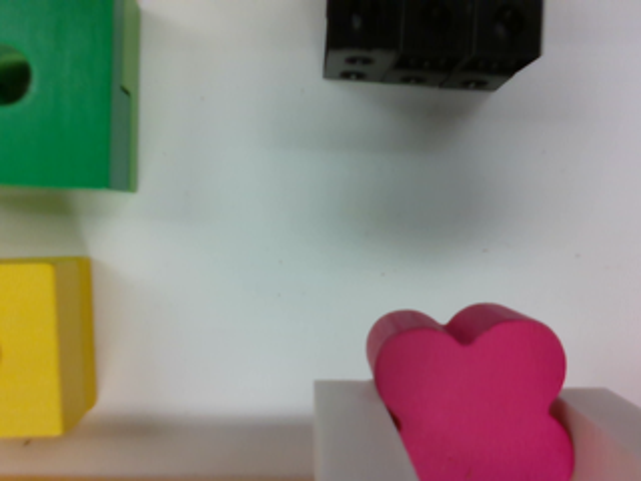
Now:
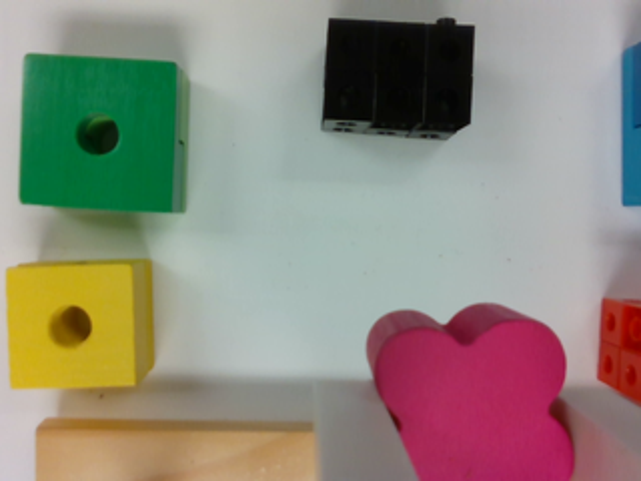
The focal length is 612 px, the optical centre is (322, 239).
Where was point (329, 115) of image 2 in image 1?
[335, 44]
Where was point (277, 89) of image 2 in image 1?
[262, 20]
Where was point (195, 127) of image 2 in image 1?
[149, 73]
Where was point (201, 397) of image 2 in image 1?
[161, 445]
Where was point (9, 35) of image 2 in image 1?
out of view
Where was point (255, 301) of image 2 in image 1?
[234, 313]
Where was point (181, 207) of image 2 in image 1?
[128, 183]
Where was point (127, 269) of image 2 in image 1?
[46, 271]
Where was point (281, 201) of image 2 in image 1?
[269, 176]
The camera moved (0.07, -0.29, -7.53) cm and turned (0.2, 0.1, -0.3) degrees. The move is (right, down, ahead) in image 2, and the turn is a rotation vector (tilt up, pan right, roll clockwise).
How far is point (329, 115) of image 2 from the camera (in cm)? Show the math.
Match in image 1: (335, 44)
Lens distortion: small
Without the rotation = (335, 44) rotated by (-0.2, -0.1, 0.3) degrees = (335, 46)
Parallax in y = 46 - 115 = -69 px
Pixels from centre = 46 - 239 = -193 px
Depth = (focal length · move down - pixels from centre · move ahead) / parallax = (612 · (-0.29) - (-193) · (-7.53)) / (-69) = (-177.48 - 1453.29) / (-69) = -1630.77 / (-69) = 23.6 cm
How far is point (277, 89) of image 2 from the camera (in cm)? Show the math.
Match in image 1: (262, 20)
Lens distortion: small
Without the rotation = (262, 20) rotated by (-0.2, -0.1, 0.3) degrees = (262, 22)
Parallax in y = 22 - 89 = -67 px
Pixels from centre = 22 - 239 = -217 px
Depth = (focal length · move down - pixels from centre · move ahead) / parallax = (612 · (-0.29) - (-217) · (-7.53)) / (-67) = (-177.48 - 1634.01) / (-67) = -1811.49 / (-67) = 27.0 cm
